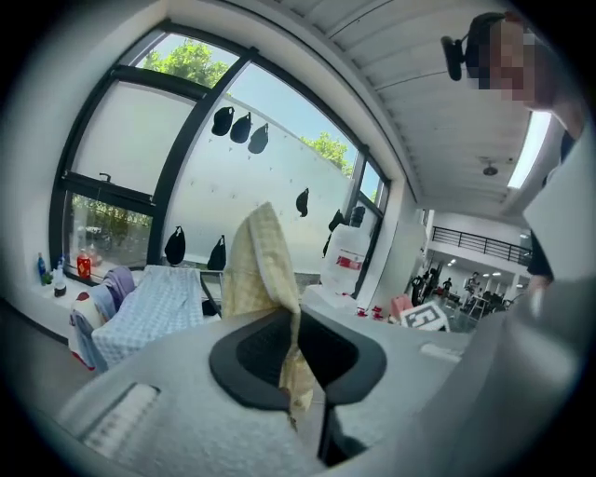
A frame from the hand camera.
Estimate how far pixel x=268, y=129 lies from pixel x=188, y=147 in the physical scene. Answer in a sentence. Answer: The segment joining pixel x=188, y=147 and pixel x=268, y=129 has a length of 63 centimetres.
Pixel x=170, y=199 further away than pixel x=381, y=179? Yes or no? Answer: No.
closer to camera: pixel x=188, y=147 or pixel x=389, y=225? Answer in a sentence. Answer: Between pixel x=188, y=147 and pixel x=389, y=225, the one that comes first in depth is pixel x=188, y=147.
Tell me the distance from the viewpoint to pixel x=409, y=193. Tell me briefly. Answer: Judging by eye, pixel x=409, y=193 is 220 centimetres from the camera.
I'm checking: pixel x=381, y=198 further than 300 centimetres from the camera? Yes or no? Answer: No.
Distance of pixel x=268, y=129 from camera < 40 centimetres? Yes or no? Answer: No.
